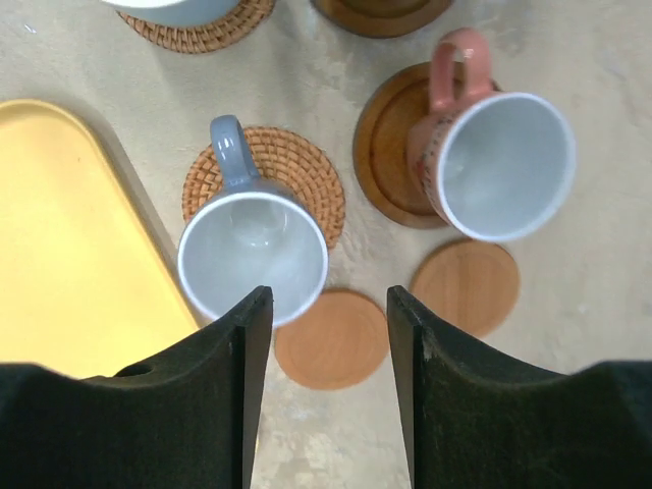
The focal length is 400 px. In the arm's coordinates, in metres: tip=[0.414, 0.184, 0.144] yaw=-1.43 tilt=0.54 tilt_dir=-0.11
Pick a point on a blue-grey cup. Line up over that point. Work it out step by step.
Blue-grey cup: at (253, 255)
Where the gripper would land: (317, 250)
Offset right in the picture ≈ -0.034 m
Offset up in the picture ≈ -0.027 m
Picture right, in the arm's axes = (cos(yaw), sin(yaw)) = (cos(-1.43), sin(-1.43)) = (0.140, -0.990)
Picture up, in the arm's axes = (-sin(yaw), cos(yaw)) = (0.990, 0.140)
Move = offset right × picture right + offset up × picture up = -0.034 × (0.140, -0.990) + (-0.027) × (0.990, 0.140) = (-0.031, 0.030) m
Target = tip + move = (0.414, 0.184) + (-0.031, 0.030) = (0.383, 0.214) m
Distance to move = √((-0.031)² + 0.030²) = 0.043 m
Lined up before moving (within 0.02 m)? 0.043 ≥ 0.02, so no
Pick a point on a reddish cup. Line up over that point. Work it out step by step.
Reddish cup: at (499, 163)
Where the gripper would land: (317, 250)
Offset right in the picture ≈ 0.112 m
Offset up in the picture ≈ 0.032 m
Picture right, in the arm's axes = (cos(yaw), sin(yaw)) = (cos(-1.43), sin(-1.43)) = (0.140, -0.990)
Picture up, in the arm's axes = (-sin(yaw), cos(yaw)) = (0.990, 0.140)
Move = offset right × picture right + offset up × picture up = 0.112 × (0.140, -0.990) + 0.032 × (0.990, 0.140) = (0.047, -0.106) m
Target = tip + move = (0.414, 0.184) + (0.047, -0.106) = (0.461, 0.078) m
Distance to move = √(0.047² + (-0.106)²) = 0.116 m
Lined up before moving (within 0.02 m)? 0.116 ≥ 0.02, so no
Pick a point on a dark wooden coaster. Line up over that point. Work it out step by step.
Dark wooden coaster: at (385, 153)
Where the gripper would land: (317, 250)
Offset right in the picture ≈ 0.055 m
Offset up in the picture ≈ 0.034 m
Picture right, in the arm's axes = (cos(yaw), sin(yaw)) = (cos(-1.43), sin(-1.43)) = (0.140, -0.990)
Picture up, in the arm's axes = (-sin(yaw), cos(yaw)) = (0.990, 0.140)
Move = offset right × picture right + offset up × picture up = 0.055 × (0.140, -0.990) + 0.034 × (0.990, 0.140) = (0.041, -0.050) m
Target = tip + move = (0.414, 0.184) + (0.041, -0.050) = (0.455, 0.134) m
Distance to move = √(0.041² + (-0.050)²) = 0.065 m
Lined up before moving (within 0.02 m)? 0.065 ≥ 0.02, so no
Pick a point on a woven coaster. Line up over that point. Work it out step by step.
Woven coaster: at (295, 168)
Where the gripper would land: (317, 250)
Offset right in the picture ≈ -0.004 m
Offset up in the picture ≈ 0.025 m
Picture right, in the arm's axes = (cos(yaw), sin(yaw)) = (cos(-1.43), sin(-1.43)) = (0.140, -0.990)
Picture up, in the arm's axes = (-sin(yaw), cos(yaw)) = (0.990, 0.140)
Move = offset right × picture right + offset up × picture up = -0.004 × (0.140, -0.990) + 0.025 × (0.990, 0.140) = (0.024, 0.007) m
Target = tip + move = (0.414, 0.184) + (0.024, 0.007) = (0.438, 0.191) m
Distance to move = √(0.024² + 0.007²) = 0.025 m
Lined up before moving (within 0.02 m)? 0.025 ≥ 0.02, so no
